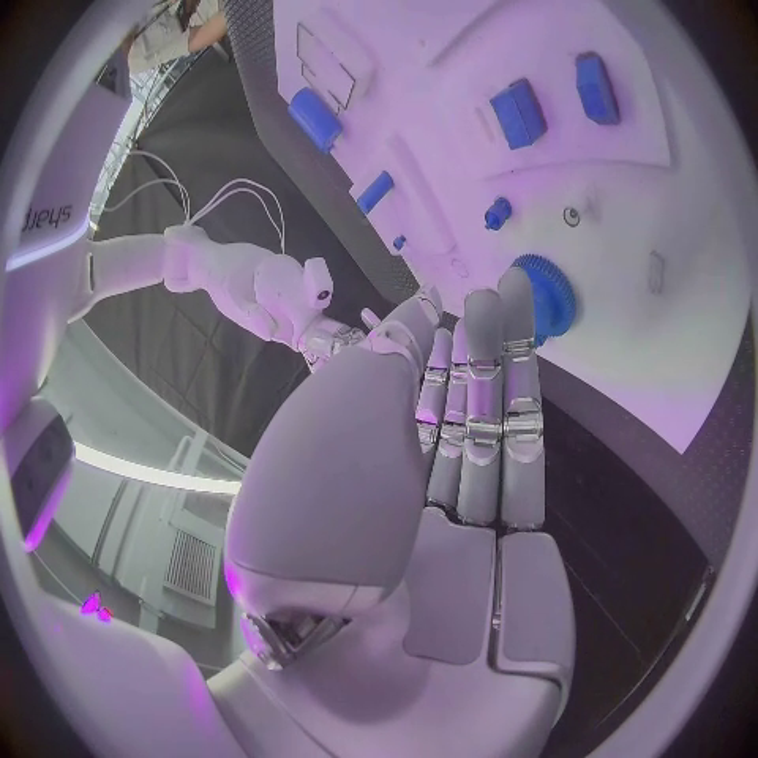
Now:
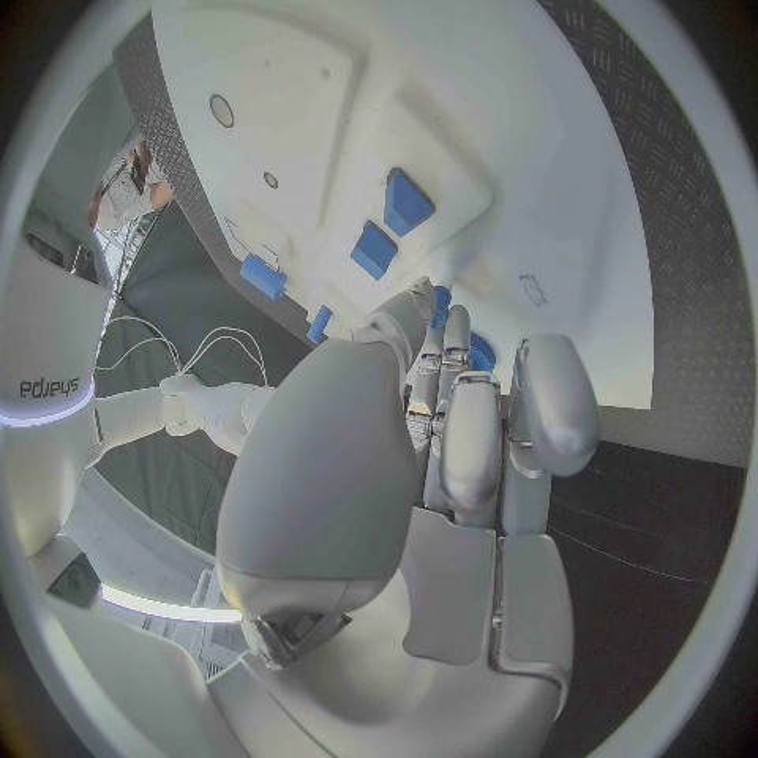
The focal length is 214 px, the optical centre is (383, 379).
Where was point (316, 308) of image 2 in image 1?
[374, 174]
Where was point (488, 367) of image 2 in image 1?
[568, 320]
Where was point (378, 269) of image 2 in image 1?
[524, 136]
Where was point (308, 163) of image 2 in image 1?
out of view
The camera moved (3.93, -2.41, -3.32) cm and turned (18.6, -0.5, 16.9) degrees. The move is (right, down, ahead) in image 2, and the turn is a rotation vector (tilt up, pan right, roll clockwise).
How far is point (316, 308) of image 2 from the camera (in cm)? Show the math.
Same point in image 1: (374, 174)
Lens distortion: too large to triangulate
Depth: about 29.0 cm
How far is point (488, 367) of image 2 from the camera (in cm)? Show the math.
Same point in image 1: (568, 320)
Lens distortion: too large to triangulate
Depth: about 16.0 cm
